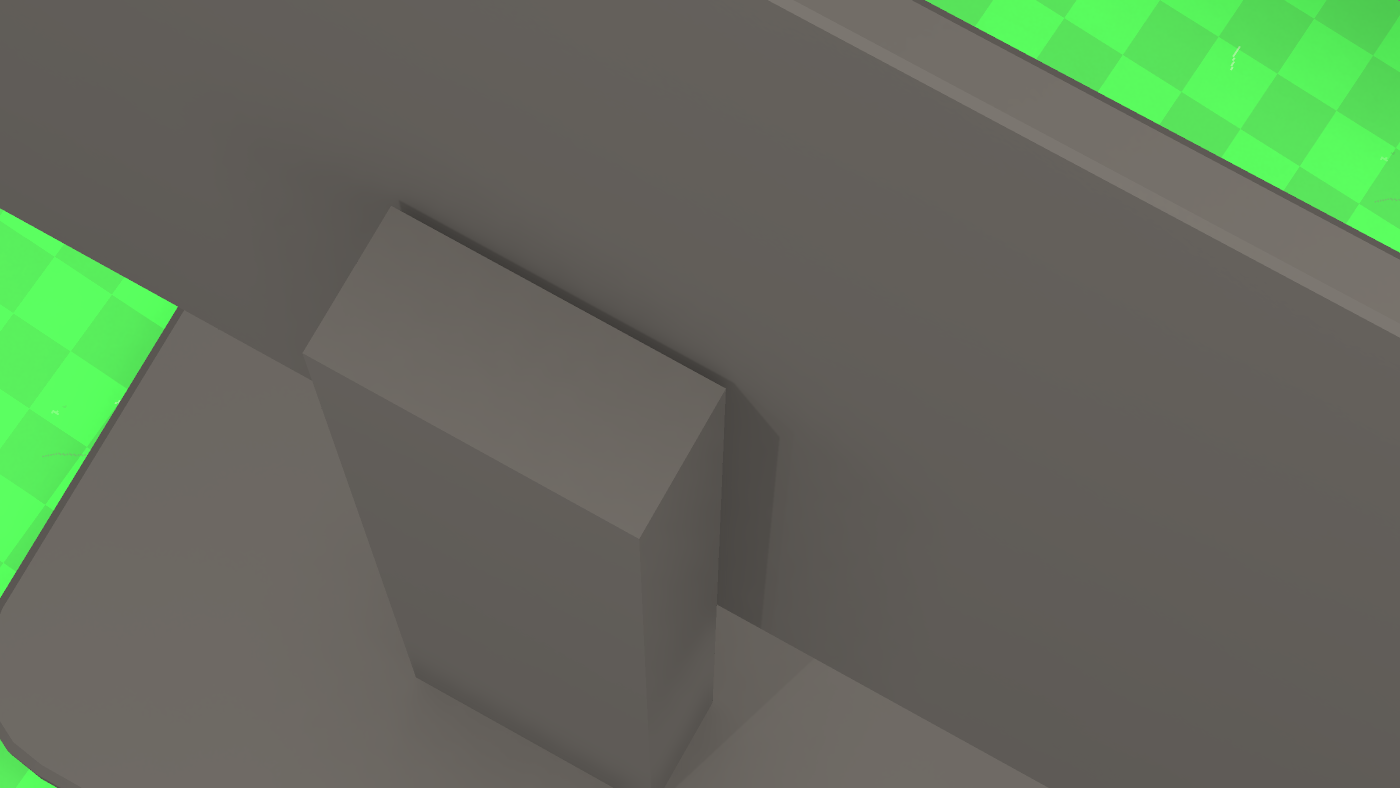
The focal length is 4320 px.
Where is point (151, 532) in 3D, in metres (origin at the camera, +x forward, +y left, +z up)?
(0.884, 0.112, -0.028)

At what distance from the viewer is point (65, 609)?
880 millimetres

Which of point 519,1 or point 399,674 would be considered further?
point 399,674

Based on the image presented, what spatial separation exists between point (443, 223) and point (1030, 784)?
292 millimetres

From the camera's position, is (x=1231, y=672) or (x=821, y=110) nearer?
(x=821, y=110)

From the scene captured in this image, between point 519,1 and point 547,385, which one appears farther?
point 547,385

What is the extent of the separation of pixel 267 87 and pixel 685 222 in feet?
0.27

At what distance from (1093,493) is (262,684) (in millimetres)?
345

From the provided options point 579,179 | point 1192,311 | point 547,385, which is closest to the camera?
point 1192,311

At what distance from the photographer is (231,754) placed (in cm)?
87.4

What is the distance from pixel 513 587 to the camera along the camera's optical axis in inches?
27.83

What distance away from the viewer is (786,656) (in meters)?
0.88

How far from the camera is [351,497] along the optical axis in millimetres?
886

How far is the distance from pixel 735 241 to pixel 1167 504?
6.5 cm

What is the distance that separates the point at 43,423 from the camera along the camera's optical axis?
90.0 cm

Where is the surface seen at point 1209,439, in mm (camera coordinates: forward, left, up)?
(512, -60, -5)

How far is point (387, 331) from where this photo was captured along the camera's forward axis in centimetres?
61.6

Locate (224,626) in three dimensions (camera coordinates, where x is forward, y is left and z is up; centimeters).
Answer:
(88.0, 9.7, -4.7)

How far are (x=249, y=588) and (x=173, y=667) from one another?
22 millimetres

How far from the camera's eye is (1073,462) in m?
0.56

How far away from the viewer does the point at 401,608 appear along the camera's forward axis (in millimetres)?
798

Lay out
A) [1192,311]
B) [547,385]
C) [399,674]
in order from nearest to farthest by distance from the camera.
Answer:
[1192,311] < [547,385] < [399,674]

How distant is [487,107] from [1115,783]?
0.24 m
